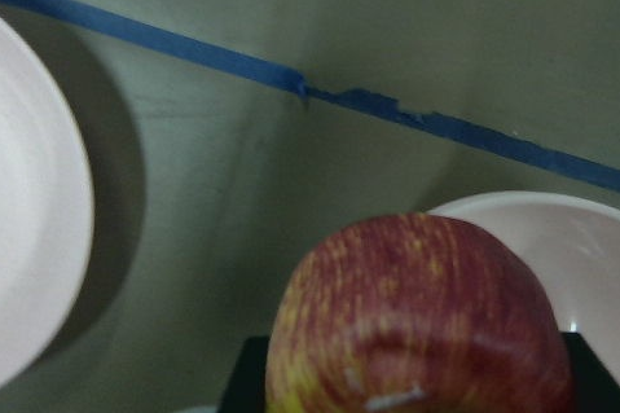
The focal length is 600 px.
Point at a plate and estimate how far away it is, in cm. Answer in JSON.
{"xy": [18, 185], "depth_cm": 26.6}
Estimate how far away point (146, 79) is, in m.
0.264
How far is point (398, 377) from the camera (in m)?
0.111
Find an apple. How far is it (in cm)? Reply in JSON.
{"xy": [418, 345], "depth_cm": 11.3}
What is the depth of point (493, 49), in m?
0.266
